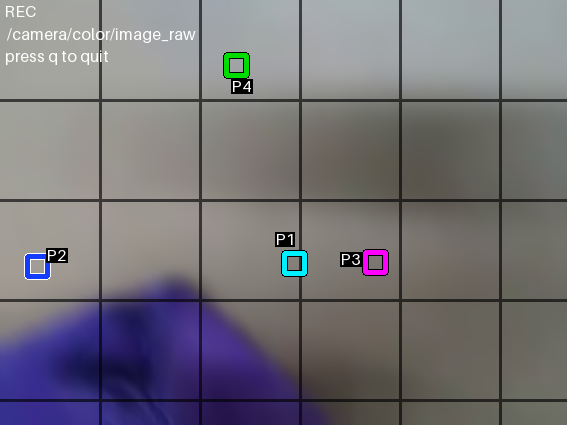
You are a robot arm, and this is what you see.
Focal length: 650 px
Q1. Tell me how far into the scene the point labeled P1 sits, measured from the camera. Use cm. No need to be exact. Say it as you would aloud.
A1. twenty-one centimetres

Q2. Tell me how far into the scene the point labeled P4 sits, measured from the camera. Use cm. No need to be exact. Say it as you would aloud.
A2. twenty centimetres

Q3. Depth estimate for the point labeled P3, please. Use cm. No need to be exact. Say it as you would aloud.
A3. twenty-one centimetres

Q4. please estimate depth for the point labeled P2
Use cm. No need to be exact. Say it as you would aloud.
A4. twenty-three centimetres

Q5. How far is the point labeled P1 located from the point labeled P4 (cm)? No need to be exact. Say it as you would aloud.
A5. six centimetres

